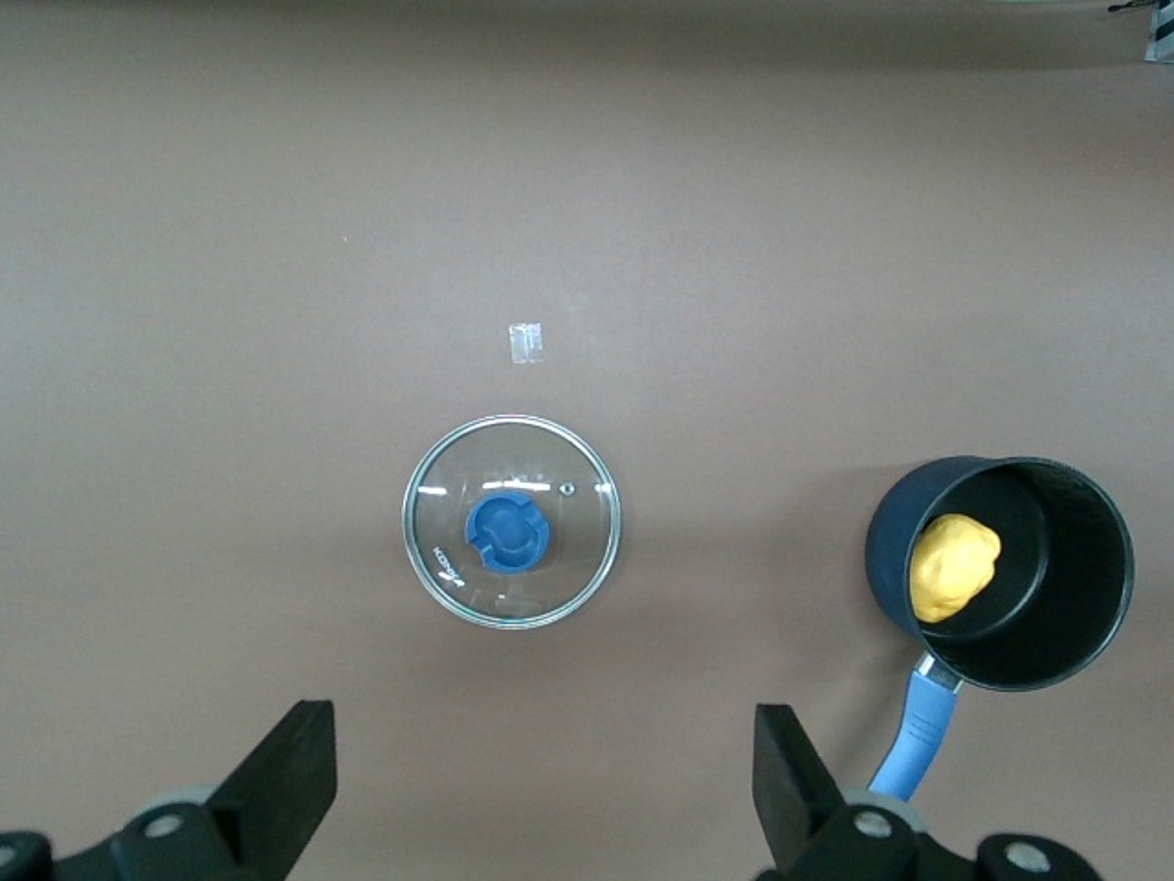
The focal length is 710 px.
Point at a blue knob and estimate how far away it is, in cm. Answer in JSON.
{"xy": [507, 527], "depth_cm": 52.2}
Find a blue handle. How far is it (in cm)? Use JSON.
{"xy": [930, 702], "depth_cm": 50.6}
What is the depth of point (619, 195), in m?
0.555
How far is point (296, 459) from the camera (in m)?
0.560
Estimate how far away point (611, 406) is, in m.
0.566
